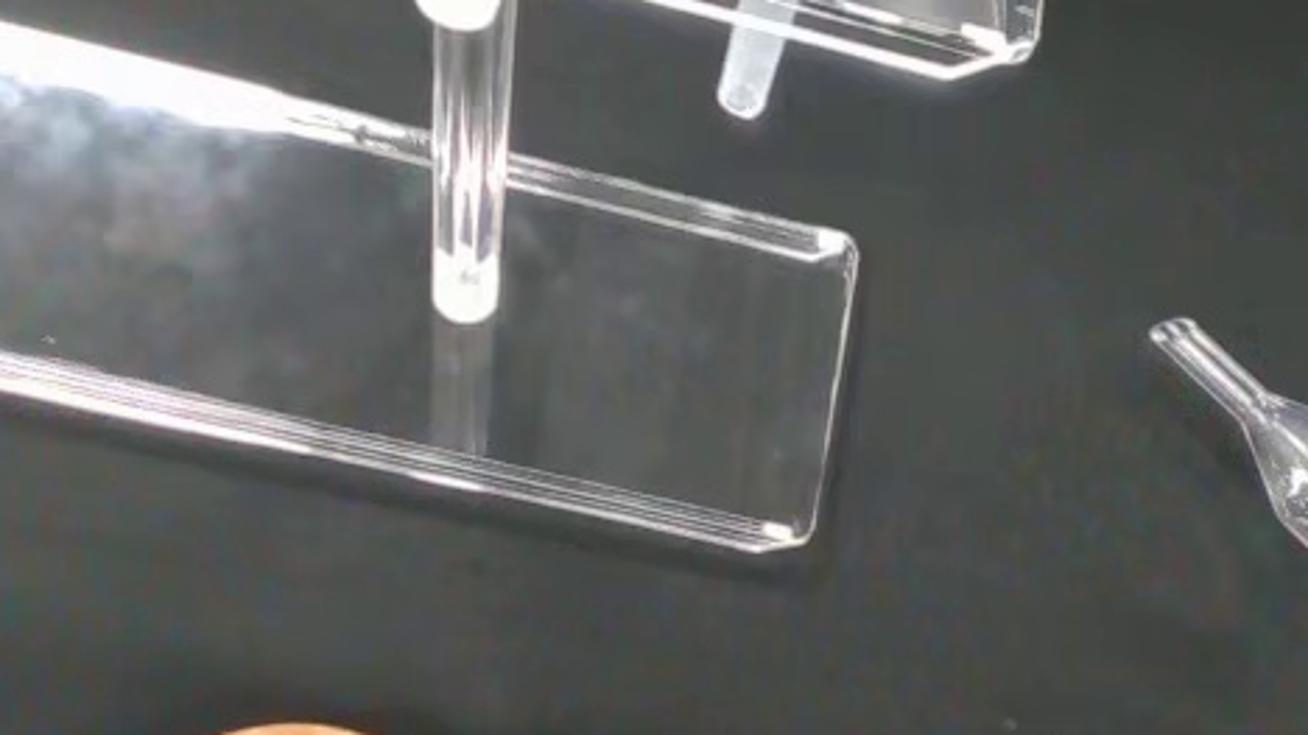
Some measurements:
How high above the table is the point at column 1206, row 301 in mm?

It's 0 mm up.

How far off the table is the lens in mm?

It's 399 mm up.

